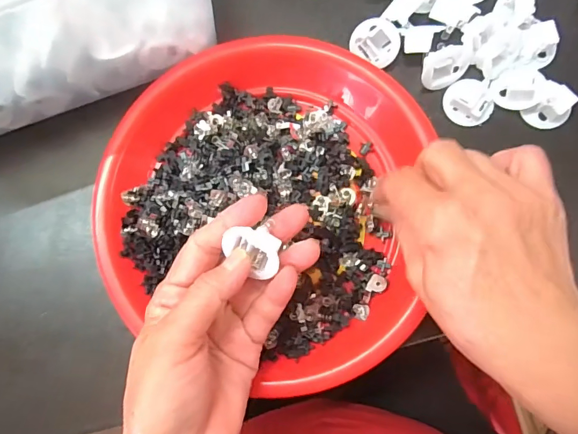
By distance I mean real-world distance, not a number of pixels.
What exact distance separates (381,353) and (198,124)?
199 millimetres

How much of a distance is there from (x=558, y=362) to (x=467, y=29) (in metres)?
0.216

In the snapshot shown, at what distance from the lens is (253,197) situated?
22.4 cm

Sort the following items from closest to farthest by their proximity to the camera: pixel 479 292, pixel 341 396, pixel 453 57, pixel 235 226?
pixel 479 292 < pixel 235 226 < pixel 453 57 < pixel 341 396

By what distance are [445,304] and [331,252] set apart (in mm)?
95

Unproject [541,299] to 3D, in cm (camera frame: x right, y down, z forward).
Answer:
(11.1, 3.6, 19.5)

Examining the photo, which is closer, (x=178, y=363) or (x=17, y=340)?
(x=178, y=363)

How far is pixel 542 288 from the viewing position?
19.7 cm

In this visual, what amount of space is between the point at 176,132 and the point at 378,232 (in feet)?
0.522

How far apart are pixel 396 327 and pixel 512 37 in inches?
8.06

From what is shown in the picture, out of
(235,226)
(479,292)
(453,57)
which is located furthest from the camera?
(453,57)

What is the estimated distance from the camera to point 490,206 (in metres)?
0.198

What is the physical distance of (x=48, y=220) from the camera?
12.49 inches

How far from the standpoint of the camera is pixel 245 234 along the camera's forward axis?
0.734 feet

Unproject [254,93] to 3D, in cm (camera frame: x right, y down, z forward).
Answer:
(-2.5, -8.9, 31.0)

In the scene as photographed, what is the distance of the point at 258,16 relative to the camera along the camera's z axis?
1.515 ft

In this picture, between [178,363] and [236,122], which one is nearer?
[178,363]

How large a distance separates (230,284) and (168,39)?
0.172 metres

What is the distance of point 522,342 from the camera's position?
196mm

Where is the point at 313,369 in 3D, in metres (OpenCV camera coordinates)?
(0.015, 0.095, 0.271)

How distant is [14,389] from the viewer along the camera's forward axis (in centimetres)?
30.3

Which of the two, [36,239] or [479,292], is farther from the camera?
[36,239]

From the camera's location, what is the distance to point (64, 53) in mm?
258
